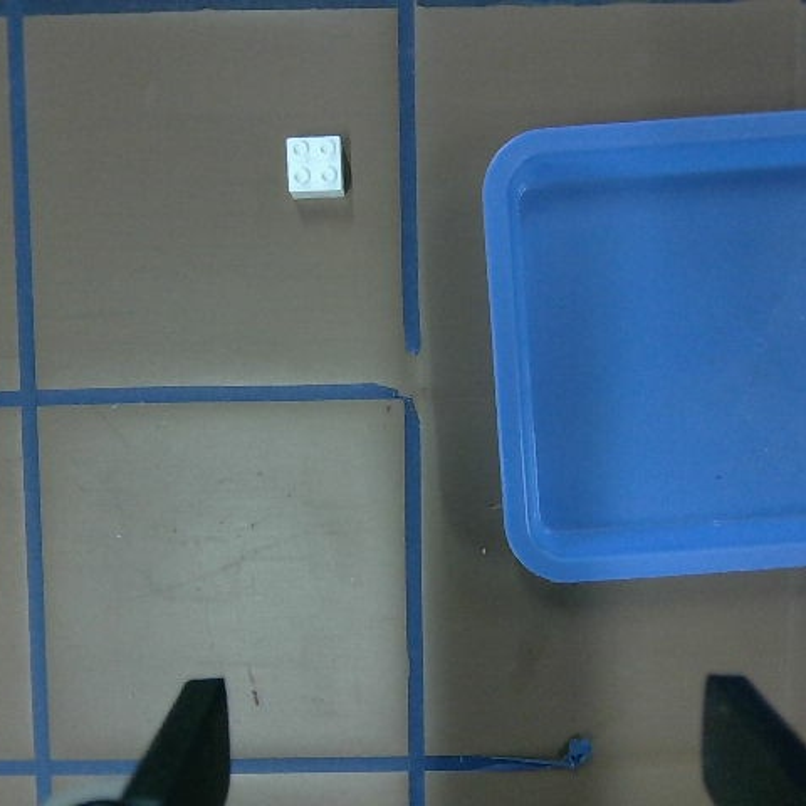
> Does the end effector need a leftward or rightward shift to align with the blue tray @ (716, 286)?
Right
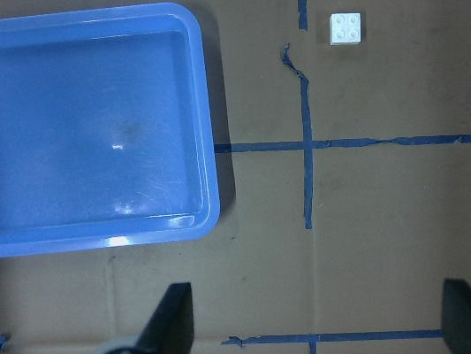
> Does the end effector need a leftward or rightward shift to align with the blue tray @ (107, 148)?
Left
